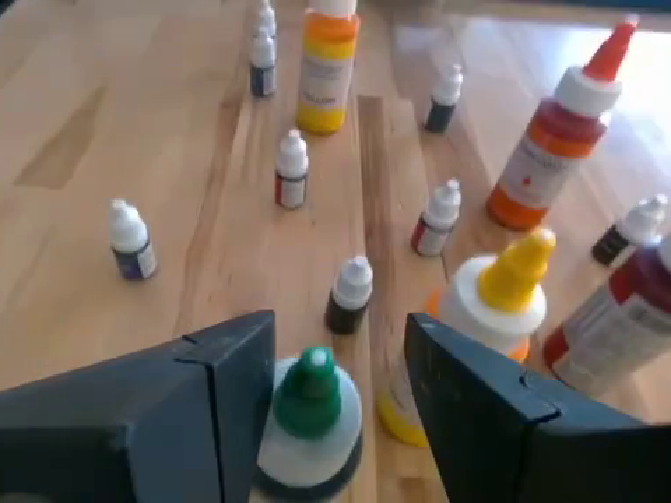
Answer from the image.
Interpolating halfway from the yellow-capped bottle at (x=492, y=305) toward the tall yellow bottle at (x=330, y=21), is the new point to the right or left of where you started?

left

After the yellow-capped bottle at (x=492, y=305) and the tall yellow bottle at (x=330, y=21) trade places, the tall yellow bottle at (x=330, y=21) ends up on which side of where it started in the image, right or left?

right

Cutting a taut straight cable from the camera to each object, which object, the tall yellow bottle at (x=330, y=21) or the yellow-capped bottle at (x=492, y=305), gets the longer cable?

the tall yellow bottle

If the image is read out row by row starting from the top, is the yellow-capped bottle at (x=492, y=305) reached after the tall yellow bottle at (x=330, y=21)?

yes

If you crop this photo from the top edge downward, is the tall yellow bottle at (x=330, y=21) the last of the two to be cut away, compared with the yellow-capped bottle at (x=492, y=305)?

no

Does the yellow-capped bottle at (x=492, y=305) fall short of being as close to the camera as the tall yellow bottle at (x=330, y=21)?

no

